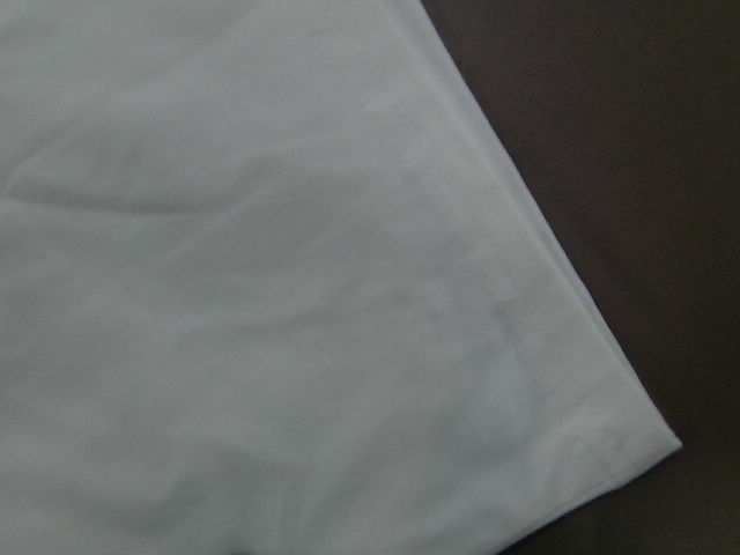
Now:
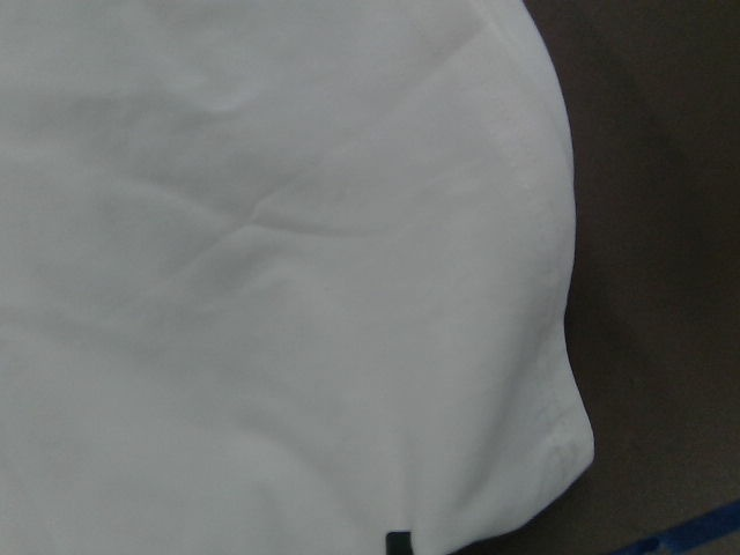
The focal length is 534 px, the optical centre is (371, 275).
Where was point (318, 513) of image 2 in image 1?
out of view
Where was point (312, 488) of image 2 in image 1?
out of view
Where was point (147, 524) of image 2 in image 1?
out of view
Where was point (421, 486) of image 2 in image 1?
out of view
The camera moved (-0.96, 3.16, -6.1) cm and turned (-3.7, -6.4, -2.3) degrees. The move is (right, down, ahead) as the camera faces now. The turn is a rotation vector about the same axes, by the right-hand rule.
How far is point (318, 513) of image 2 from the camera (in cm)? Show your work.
In image 1: out of view, so can't triangulate
Depth by eye: about 19.4 cm
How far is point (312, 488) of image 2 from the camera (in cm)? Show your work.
In image 1: out of view, so can't triangulate
Depth by eye: about 19.8 cm
